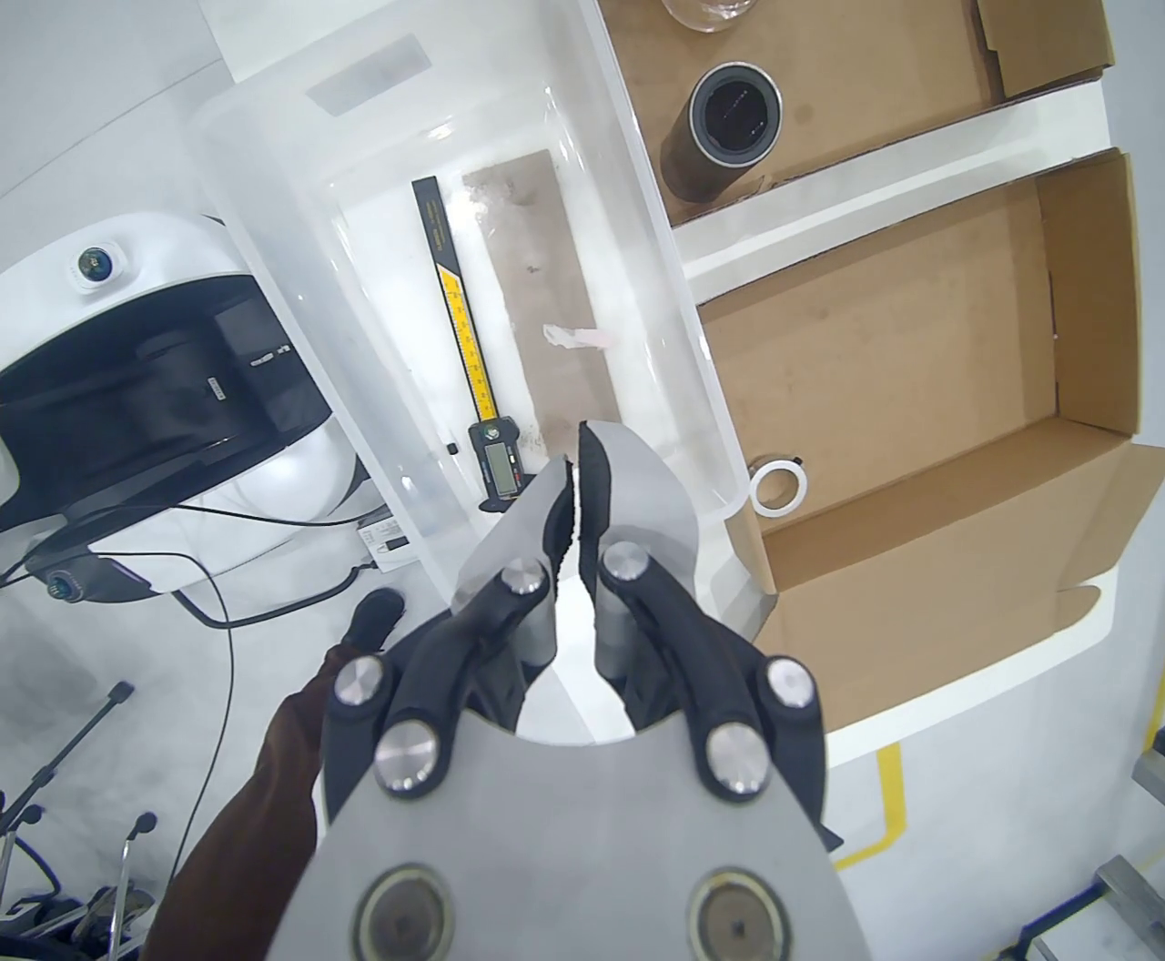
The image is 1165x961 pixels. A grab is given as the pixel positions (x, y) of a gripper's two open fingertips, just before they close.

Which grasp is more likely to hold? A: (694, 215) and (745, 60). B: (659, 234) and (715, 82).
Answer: A

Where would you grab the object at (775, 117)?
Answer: [[672, 87], [757, 187]]

